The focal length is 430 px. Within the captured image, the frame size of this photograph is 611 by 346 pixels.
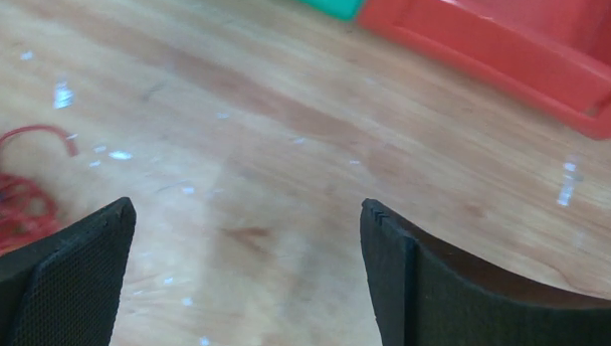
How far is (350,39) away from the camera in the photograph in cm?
21.5

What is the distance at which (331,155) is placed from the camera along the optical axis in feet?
0.705

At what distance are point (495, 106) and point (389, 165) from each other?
60 millimetres

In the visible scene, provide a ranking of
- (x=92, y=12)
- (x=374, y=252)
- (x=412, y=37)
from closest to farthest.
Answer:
(x=374, y=252)
(x=412, y=37)
(x=92, y=12)

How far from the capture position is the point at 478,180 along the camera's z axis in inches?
8.68

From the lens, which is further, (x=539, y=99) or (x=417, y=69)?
(x=417, y=69)

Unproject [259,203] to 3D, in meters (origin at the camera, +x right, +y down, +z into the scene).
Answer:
(-0.023, 0.015, 0.213)

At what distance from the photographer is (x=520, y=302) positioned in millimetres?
67

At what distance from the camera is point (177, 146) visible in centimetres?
20.9

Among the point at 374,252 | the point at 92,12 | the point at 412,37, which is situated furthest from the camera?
the point at 92,12

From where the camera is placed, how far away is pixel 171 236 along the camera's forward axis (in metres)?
0.210

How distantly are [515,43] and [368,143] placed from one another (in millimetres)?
75

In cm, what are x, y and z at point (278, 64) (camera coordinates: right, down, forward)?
(-1.4, -5.4, 21.2)

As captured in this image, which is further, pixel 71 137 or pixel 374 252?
pixel 71 137

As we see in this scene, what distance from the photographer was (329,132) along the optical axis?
215 millimetres

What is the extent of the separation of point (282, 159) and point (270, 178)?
0.036 ft

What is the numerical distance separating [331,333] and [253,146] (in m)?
0.099

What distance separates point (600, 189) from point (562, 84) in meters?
0.072

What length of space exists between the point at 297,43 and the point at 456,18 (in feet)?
0.244

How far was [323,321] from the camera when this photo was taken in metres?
0.216

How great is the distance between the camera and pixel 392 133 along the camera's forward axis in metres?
0.217

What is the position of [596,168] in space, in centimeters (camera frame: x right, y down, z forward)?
(14.2, -0.3, 22.5)

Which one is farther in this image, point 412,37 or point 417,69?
point 417,69
